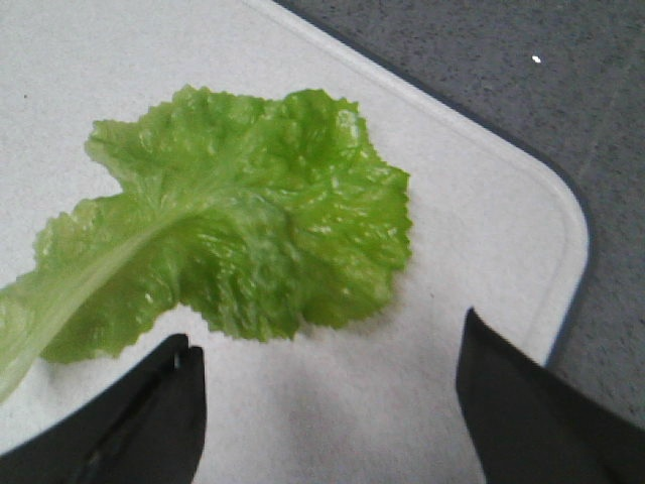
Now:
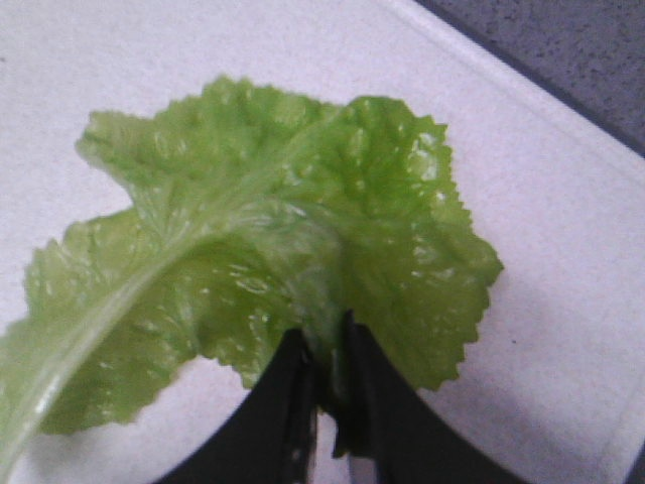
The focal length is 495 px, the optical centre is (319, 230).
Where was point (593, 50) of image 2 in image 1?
[490, 67]
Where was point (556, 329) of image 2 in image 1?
[465, 279]
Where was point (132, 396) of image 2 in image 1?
[129, 340]
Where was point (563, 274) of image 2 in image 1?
[469, 237]
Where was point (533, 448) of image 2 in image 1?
[449, 370]
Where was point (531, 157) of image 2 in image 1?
[441, 150]
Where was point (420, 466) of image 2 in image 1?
on the gripper
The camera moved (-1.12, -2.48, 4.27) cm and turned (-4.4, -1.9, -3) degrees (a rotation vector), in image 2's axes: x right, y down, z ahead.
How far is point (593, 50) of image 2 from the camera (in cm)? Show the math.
Match in image 1: (490, 67)
Lens distortion: small
Corrected for the turn = (490, 67) rotated by (4.4, 1.9, 3) degrees = (524, 31)
Parallax in x = 524 − 593 = -69 px
Pixels from centre = 524 − 319 = 205 px
Depth = (focal length × move right − pixels from centre × move ahead) / parallax = (495 × (-1.12) − 205 × 4.27) / (-69) = (-554.4 − 875.35) / (-69) = -1429.75 / (-69) = 20.7 cm
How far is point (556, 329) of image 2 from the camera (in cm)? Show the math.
Match in image 1: (465, 279)
Lens distortion: small
Corrected for the turn = (465, 279) rotated by (4.4, 1.9, 3) degrees = (480, 249)
Parallax in y = 249 − 329 = -80 px
Pixels from centre = 249 − 230 = 19 px
Depth = (focal length × move down − pixels from centre × move ahead) / parallax = (495 × (-2.48) − 19 × 4.27) / (-80) = (-1227.6 − 81.13) / (-80) = -1308.73 / (-80) = 16.4 cm
